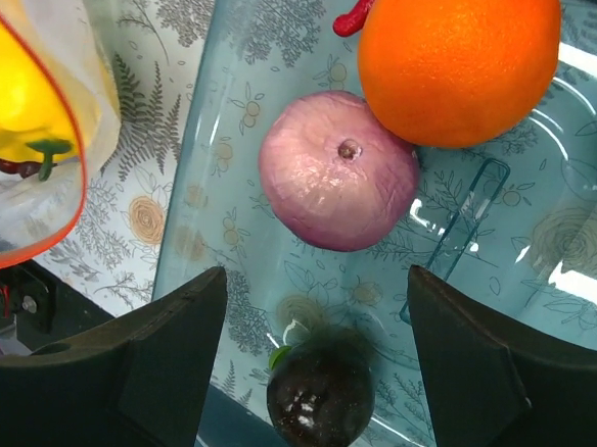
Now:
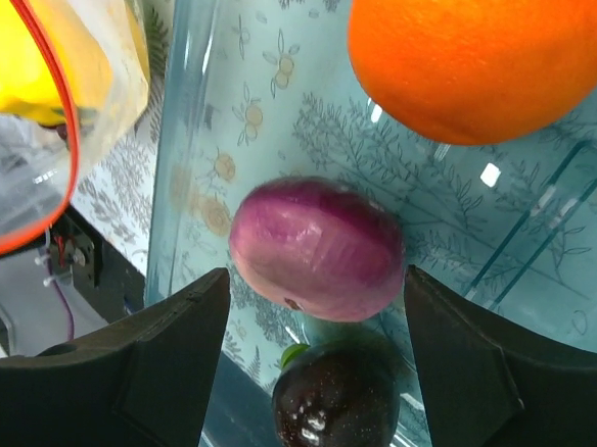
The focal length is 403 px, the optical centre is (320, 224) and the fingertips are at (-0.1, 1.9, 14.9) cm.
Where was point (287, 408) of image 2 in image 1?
[283, 400]
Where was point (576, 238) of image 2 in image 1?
[483, 223]
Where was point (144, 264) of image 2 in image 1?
[108, 300]
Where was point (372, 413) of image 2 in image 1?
[356, 391]
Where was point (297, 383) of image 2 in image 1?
[289, 378]
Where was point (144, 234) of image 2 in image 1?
[109, 269]
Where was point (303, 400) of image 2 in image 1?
[296, 391]
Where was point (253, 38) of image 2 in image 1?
[222, 88]
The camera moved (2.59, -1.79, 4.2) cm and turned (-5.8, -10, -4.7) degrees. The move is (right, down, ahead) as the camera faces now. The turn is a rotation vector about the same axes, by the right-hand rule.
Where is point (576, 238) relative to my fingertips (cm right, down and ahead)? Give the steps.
In image 1: (483, 223)
Lens distortion: small
With the camera's turn undone = (483, 223) rotated by (5.8, 10, 4.7) degrees = (574, 198)
Disparity in y = 198 − 238 = -40 px
Pixels from centre = 198 − 224 = -26 px
Depth = (focal length × move down − pixels from centre × move ahead) ÷ disparity = (403 × (-1.79) − (-26) × 4.2) ÷ (-40) = (-721.37 − (-109.2)) ÷ (-40) = -612.17 ÷ (-40) = 15.3 cm
Right of the camera = (x − centre x) × depth ÷ focal length = (576 − 320) × 15.3 ÷ 403 = 9.7 cm
Down from the camera = (y − centre y) × depth ÷ focal length = (238 − 224) × 15.3 ÷ 403 = 0.5 cm
Offset = (right, down, depth) − fingertips = (9.7, 0.5, 15.3) − (-0.1, 1.9, 14.9) = (9.8, -1.4, 0.4) cm
Would the fingertips close on that exact spot? no
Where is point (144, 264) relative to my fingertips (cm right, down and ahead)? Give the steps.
In image 1: (108, 300)
Lens distortion: small
With the camera's turn undone = (108, 300) rotated by (5.8, 10, 4.7) degrees = (189, 241)
Disparity in x = 189 − 144 = 45 px
Pixels from centre = 189 − 320 = -131 px
Depth = (focal length × move right − pixels from centre × move ahead) ÷ disparity = (403 × 2.59 − (-131) × 4.2) ÷ 45 = (1043.77 − (-550.2)) ÷ 45 = 1593.97 ÷ 45 = 35.4 cm
Right of the camera = (x − centre x) × depth ÷ focal length = (144 − 320) × 35.4 ÷ 403 = -15.5 cm
Down from the camera = (y − centre y) × depth ÷ focal length = (264 − 224) × 35.4 ÷ 403 = 3.5 cm
Offset = (right, down, depth) − fingertips = (-15.5, 3.5, 35.4) − (-0.1, 1.9, 14.9) = (-15.4, 1.6, 20.5) cm
Would the fingertips close on that exact spot? no
